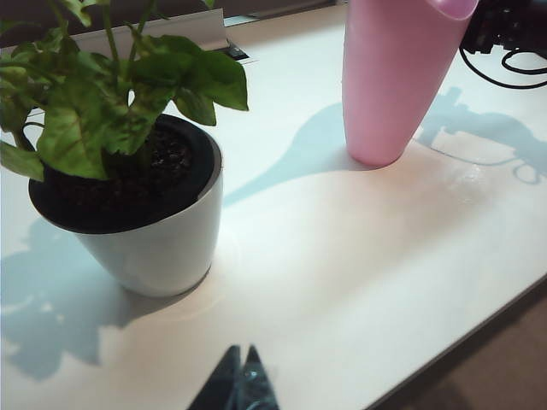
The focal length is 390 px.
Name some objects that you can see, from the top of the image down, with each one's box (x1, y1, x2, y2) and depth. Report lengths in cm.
1. potted green plant: [0, 0, 248, 296], 28.4 cm
2. pink watering can: [343, 0, 479, 167], 36.6 cm

